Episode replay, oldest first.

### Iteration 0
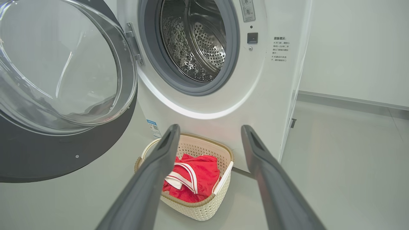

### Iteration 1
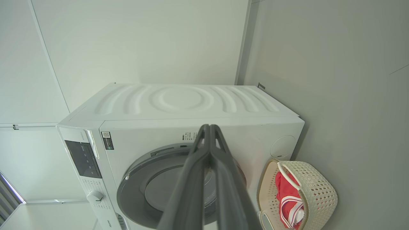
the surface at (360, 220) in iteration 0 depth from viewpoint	41.3 cm
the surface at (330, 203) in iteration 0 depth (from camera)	46.5 cm
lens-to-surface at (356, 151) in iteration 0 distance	60.4 cm
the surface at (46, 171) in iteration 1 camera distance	109.1 cm
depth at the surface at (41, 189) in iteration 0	65.1 cm
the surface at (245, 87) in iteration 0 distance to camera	39.9 cm
